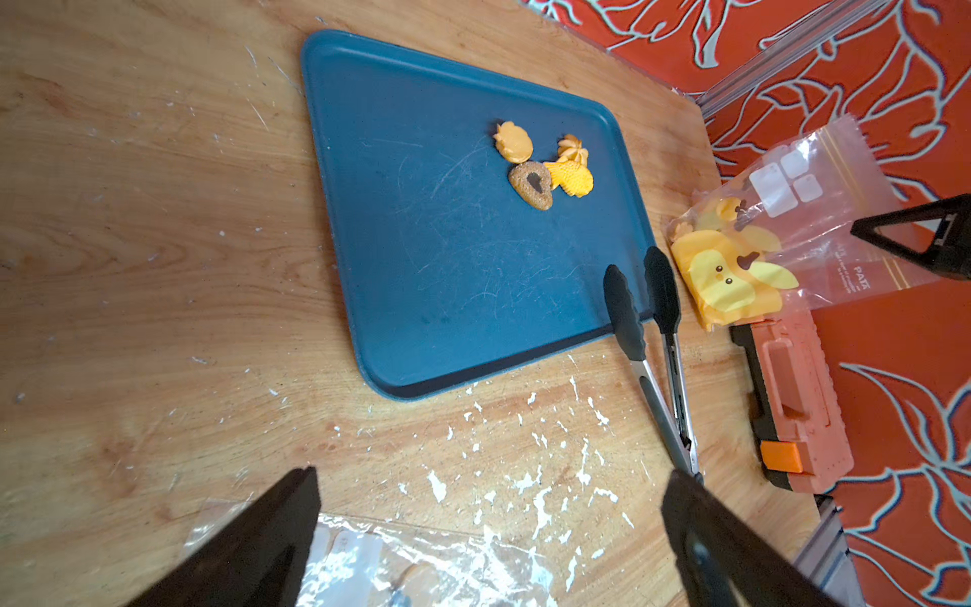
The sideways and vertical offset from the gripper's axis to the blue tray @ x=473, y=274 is 1.5 cm to the left and 2.8 cm down.
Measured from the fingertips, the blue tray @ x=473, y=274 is 20.3 cm away.
